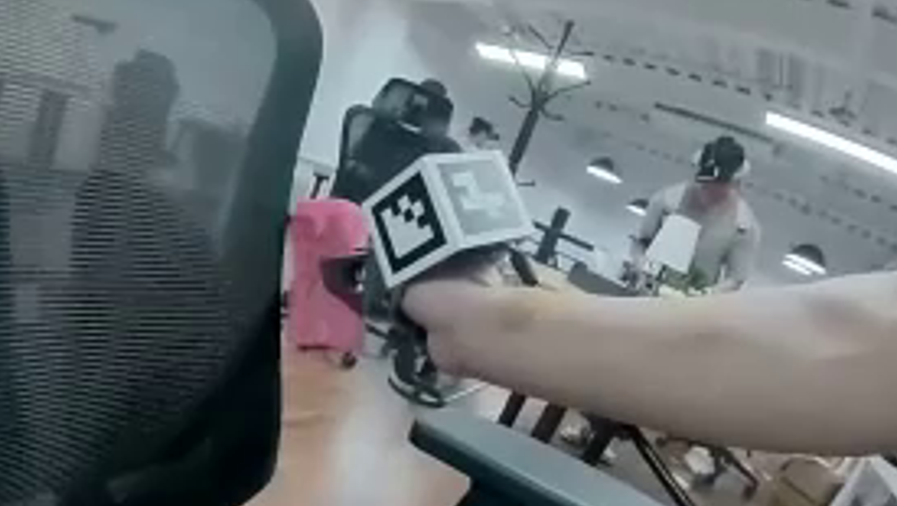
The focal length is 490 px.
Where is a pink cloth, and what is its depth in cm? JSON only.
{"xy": [327, 226], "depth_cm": 44.1}
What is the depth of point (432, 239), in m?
0.300
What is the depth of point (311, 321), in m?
0.444
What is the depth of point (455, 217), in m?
0.291
